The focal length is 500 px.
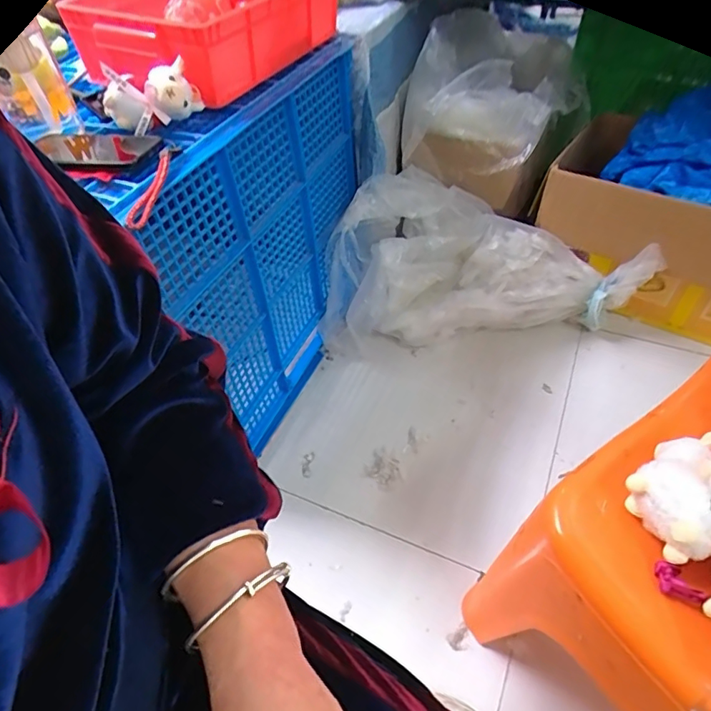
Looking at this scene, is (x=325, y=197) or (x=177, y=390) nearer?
(x=177, y=390)

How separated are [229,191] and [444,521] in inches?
23.56

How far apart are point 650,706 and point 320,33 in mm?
926

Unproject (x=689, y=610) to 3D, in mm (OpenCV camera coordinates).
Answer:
(279, 213, 414)

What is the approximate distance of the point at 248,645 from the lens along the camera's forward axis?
24.7 cm

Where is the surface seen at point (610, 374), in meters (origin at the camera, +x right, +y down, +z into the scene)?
(0.558, 0.041, 1.086)

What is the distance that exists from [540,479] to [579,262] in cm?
43.3

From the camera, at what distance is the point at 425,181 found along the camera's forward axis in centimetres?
100.6

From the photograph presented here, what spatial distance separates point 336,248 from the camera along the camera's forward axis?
0.960 metres

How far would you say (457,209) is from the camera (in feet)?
3.184

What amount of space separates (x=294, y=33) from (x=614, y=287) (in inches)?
28.94

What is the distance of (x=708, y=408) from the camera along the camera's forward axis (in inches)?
20.82

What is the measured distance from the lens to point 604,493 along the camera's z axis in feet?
1.596

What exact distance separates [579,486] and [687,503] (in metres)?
0.096

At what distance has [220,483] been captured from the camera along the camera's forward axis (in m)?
0.325

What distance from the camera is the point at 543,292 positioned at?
3.235 feet

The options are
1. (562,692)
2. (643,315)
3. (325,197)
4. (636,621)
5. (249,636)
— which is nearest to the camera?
(249,636)

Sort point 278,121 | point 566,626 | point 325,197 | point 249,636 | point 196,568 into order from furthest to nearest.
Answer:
1. point 325,197
2. point 278,121
3. point 566,626
4. point 196,568
5. point 249,636

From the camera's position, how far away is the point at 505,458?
90.5 centimetres

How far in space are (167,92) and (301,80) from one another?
0.233 metres

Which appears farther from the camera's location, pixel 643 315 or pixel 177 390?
pixel 643 315

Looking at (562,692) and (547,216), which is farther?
(547,216)

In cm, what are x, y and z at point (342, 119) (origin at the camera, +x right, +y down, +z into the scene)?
(-2.2, -42.3, 89.1)
